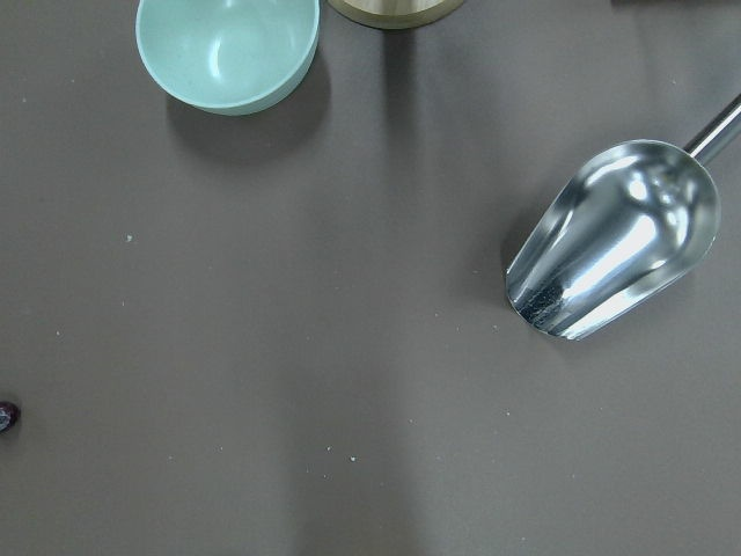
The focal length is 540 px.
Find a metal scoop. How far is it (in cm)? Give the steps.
Pixel: (633, 220)
Endpoints: (598, 155), (675, 279)
Apparent span = √((675 − 598)² + (279 − 155)²) = 146 px
True span ≈ 9.7 cm
Depth = focal length × true span / apparent span = 540 × 9.7 / 146 = 35.9 cm
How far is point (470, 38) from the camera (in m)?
0.42
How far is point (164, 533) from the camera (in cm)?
40.3
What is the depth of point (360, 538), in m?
0.39
